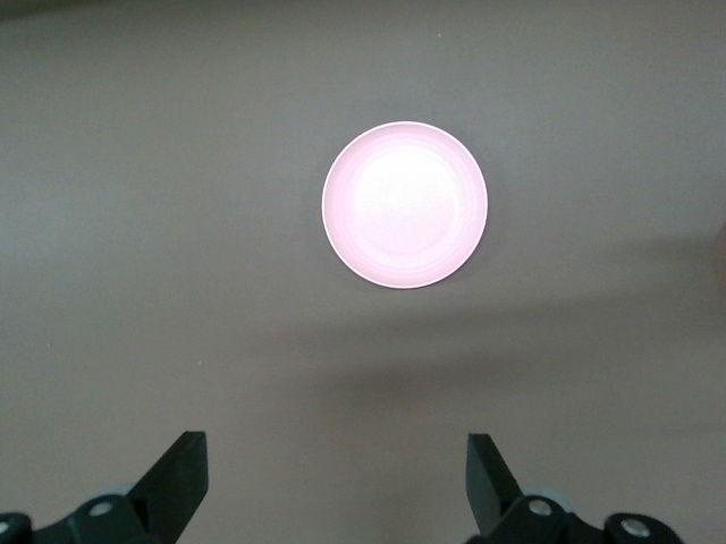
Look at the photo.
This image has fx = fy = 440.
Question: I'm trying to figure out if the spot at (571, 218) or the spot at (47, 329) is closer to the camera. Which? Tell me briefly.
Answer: Should be the spot at (571, 218).

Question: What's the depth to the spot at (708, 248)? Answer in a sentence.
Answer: That's 0.519 m.

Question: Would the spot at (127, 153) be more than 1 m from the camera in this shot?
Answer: no

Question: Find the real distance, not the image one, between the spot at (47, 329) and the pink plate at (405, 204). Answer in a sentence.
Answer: It comes to 0.526 m.

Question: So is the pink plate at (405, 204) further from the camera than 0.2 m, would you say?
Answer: yes

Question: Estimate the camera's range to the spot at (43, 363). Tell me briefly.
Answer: Estimated at 0.617 m.

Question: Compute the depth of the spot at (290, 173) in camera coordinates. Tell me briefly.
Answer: 0.555 m from the camera.

